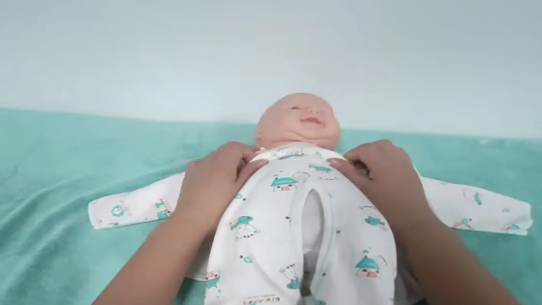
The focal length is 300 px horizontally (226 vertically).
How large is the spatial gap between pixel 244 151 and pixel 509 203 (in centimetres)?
35.0

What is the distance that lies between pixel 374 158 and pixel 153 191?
0.252 m

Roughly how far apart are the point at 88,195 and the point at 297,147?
0.290m

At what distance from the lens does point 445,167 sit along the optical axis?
491 millimetres

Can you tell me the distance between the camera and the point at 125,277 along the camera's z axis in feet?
0.753

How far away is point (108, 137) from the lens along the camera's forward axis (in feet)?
1.650

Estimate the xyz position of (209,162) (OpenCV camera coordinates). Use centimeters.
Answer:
(-6.5, 1.3, 32.2)

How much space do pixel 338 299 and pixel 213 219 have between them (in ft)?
0.476

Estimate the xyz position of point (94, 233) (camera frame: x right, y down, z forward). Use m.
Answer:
(-0.220, 0.125, 0.340)

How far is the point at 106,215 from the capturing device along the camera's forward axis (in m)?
0.336

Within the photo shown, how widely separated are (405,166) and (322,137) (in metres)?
0.104

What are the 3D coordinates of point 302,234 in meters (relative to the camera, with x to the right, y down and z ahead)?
(0.028, 0.091, 0.253)

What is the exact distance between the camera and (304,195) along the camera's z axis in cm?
27.4

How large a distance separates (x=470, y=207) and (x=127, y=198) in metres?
0.421

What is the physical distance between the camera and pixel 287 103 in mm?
429

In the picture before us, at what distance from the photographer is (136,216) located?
1.115 feet

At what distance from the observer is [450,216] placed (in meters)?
0.372

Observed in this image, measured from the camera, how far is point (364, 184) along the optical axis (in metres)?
0.317
